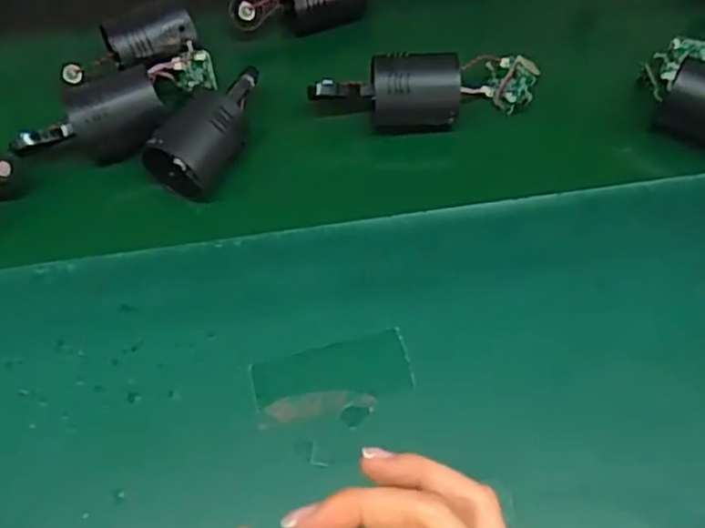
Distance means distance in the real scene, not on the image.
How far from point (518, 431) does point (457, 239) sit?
138mm

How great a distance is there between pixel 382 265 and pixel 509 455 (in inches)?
6.02

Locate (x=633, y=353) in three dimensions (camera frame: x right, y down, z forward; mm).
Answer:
(188, 60, 476)

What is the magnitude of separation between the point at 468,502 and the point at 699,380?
0.952 ft

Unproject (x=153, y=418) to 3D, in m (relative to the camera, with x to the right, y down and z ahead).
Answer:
(-0.124, 0.096, 0.444)

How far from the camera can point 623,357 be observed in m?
0.473

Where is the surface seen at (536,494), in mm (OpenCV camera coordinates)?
(108, 135, 418)

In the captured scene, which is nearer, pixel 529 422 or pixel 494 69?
pixel 529 422

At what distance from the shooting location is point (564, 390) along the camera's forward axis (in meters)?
0.460

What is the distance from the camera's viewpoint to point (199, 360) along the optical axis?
0.466 meters

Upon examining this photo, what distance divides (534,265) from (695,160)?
7.32 inches

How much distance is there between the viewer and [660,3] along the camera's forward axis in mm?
982

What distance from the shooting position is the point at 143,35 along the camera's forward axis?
0.576 m

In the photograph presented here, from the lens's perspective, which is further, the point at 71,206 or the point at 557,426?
the point at 71,206

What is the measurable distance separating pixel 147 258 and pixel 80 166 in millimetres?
112

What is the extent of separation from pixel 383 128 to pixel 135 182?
0.207 metres

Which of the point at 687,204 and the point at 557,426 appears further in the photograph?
the point at 687,204

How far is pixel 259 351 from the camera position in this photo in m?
0.468

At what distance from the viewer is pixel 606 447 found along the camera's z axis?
442mm

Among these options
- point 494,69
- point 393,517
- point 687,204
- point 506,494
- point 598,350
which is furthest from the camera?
point 494,69

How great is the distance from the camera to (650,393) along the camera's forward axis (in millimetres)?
461

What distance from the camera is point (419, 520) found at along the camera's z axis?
220 mm

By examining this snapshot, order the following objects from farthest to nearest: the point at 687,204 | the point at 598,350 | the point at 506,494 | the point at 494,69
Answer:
the point at 494,69 > the point at 687,204 > the point at 598,350 > the point at 506,494
